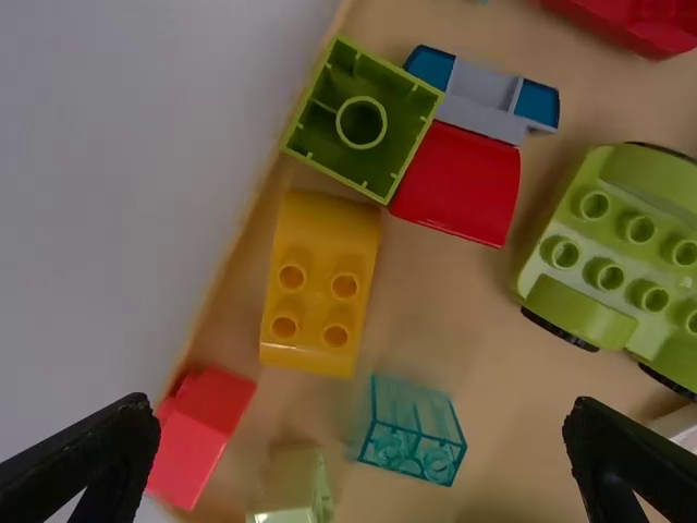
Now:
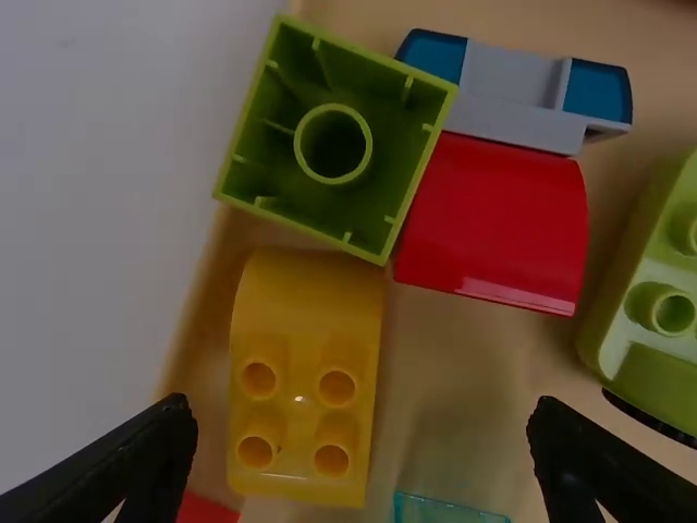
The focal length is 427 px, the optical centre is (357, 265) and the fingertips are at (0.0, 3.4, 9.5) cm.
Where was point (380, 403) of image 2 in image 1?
[368, 309]
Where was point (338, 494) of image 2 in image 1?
[336, 364]
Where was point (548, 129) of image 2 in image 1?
[502, 125]
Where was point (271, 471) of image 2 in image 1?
[292, 343]
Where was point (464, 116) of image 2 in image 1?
[447, 110]
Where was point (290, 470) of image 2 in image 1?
[304, 344]
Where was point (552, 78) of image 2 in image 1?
[509, 91]
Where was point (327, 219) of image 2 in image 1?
[350, 171]
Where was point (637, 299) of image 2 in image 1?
[546, 245]
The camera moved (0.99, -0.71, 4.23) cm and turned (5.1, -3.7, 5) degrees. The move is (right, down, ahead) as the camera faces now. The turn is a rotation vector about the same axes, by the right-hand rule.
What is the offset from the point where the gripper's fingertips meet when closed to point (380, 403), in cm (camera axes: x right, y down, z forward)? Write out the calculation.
Same point in image 1: (368, 309)
Lens distortion: small
With the camera's turn undone = (368, 309) rotated by (-5.1, 3.7, -5) degrees = (402, 346)
Disparity in y = 346 - 403 = -57 px
Pixels from centre = 346 - 265 = 81 px
Depth = (focal length · move down - pixels from centre · move ahead) / disparity = (427 · (-0.71) - 81 · 4.23) / (-57) = (-303.17 - 342.63) / (-57) = -645.8 / (-57) = 11.3 cm
Right of the camera = (x - centre x) · depth / focal length = (380 - 357) · 11.3 / 427 = 0.6 cm
Down from the camera = (y - centre y) · depth / focal length = (403 - 265) · 11.3 / 427 = 3.7 cm
Offset = (right, down, depth) - fingertips = (0.6, 3.7, 11.3) - (0.0, 3.4, 9.5) = (0.6, 0.3, 1.8) cm
Would closing now pinch that exact spot? no
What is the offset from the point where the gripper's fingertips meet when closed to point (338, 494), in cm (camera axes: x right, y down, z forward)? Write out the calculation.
Same point in image 1: (336, 364)
Lens distortion: small
With the camera's turn undone = (336, 364) rotated by (-5.1, 3.7, -5) degrees = (374, 405)
Disparity in y = 405 - 494 = -89 px
Pixels from centre = 405 - 265 = 140 px
Depth = (focal length · move down - pixels from centre · move ahead) / disparity = (427 · (-0.71) - 140 · 4.23) / (-89) = (-303.17 - 592.2) / (-89) = -895.37 / (-89) = 10.1 cm
Right of the camera = (x - centre x) · depth / focal length = (338 - 357) · 10.1 / 427 = -0.4 cm
Down from the camera = (y - centre y) · depth / focal length = (494 - 265) · 10.1 / 427 = 5.4 cm
Offset = (right, down, depth) - fingertips = (-0.4, 5.4, 10.1) - (0.0, 3.4, 9.5) = (-0.4, 2.0, 0.6) cm
Would closing now pinch that exact spot? no
